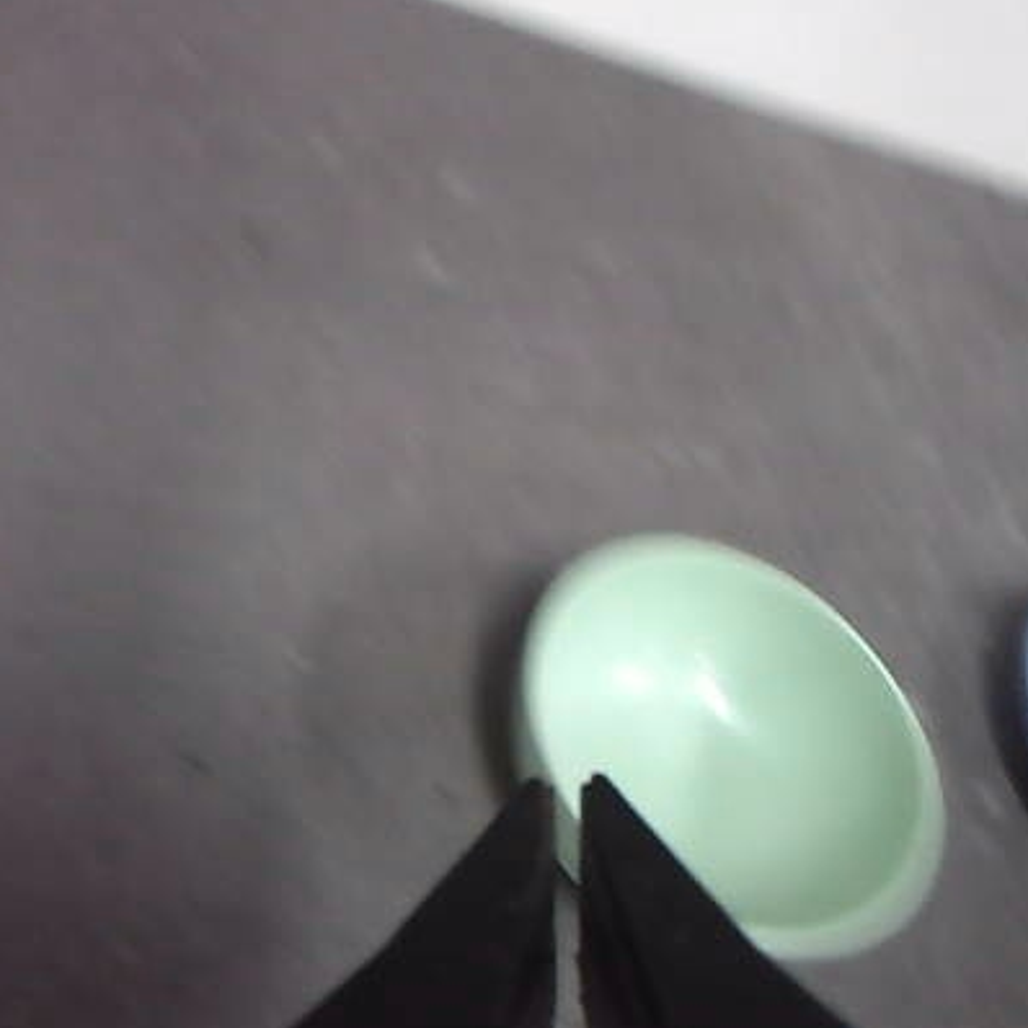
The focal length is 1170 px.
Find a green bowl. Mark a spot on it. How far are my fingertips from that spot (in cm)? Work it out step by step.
Where the fingertips would meet: at (578, 812), depth ≈ 12.3 cm
Green bowl: at (690, 672), depth ≈ 40.6 cm
Forward = object depth − fingertip depth = 40.6 − 12.3 = 28.3 cm
Right of the fingertips ≈ 4.1 cm
Down from the fingertips ≈ 2.0 cm
Total distance = √(forward² + right² + down²) = √(28.3² + 4.1² + 2.0²) = 28.7 cm
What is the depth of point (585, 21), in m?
0.707
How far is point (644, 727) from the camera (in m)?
0.393
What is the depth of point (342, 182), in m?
0.529
